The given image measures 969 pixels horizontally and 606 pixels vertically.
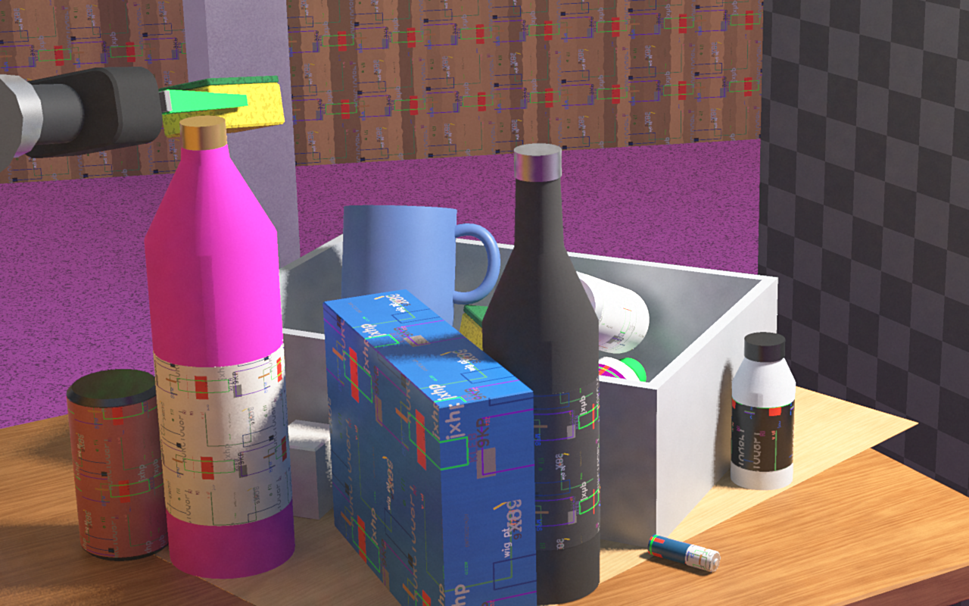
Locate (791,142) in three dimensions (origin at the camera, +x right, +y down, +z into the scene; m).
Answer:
(0.294, -0.154, 1.953)

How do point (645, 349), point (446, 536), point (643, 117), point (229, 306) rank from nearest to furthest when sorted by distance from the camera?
point (446, 536) → point (229, 306) → point (645, 349) → point (643, 117)

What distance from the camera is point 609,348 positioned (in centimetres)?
159.8

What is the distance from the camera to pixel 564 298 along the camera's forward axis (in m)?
1.294

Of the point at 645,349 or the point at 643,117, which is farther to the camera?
the point at 643,117

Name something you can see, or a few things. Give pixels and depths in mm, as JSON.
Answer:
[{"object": "battery", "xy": [683, 553], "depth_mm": 1393}, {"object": "mug", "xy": [410, 254], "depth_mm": 1598}]

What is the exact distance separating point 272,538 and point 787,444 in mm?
389

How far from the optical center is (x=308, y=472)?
147.0 centimetres

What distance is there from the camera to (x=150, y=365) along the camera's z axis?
11.809ft

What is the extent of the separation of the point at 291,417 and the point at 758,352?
0.351 metres

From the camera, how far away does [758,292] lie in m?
1.571

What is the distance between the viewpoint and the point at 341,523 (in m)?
1.453

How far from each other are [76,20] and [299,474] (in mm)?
3387

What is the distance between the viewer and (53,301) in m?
3.944

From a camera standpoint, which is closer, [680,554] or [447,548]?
[447,548]

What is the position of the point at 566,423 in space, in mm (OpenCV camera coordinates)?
(53, 77, 1310)

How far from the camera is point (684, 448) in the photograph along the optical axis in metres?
1.452

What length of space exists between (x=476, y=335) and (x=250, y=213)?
311mm
